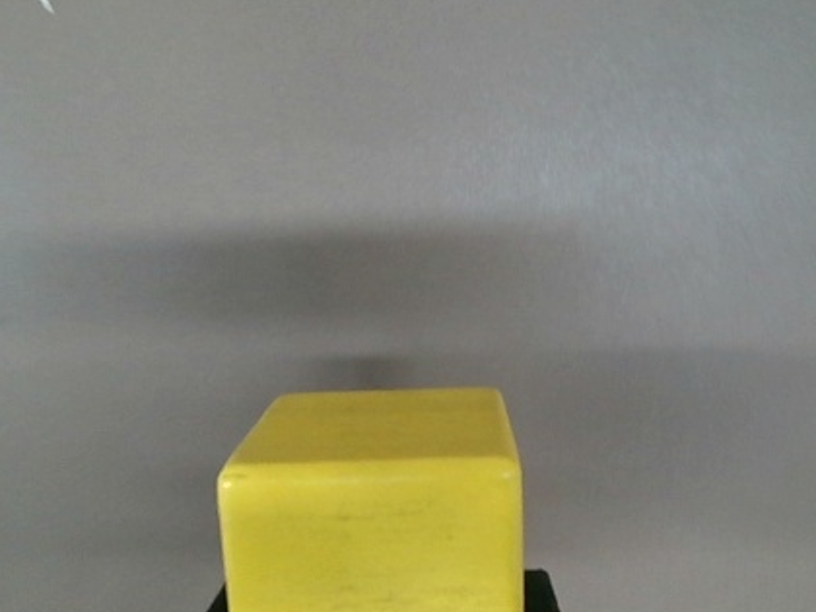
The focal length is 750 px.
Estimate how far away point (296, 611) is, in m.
0.123
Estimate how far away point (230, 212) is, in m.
0.250
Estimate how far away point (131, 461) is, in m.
0.266
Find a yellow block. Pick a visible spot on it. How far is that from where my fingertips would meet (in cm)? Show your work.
Where the fingertips would meet: at (388, 607), depth ≈ 16.4 cm
Yellow block: at (370, 504), depth ≈ 11.9 cm
Forward = object depth - fingertip depth = 11.9 - 16.4 = -4.5 cm
Right of the fingertips ≈ 0.0 cm
Down from the fingertips ≈ -3.3 cm
Distance = sqrt(forward^2 + right^2 + down^2) = sqrt((-4.5)^2 + 0.0^2 + (-3.3)^2) = 5.6 cm
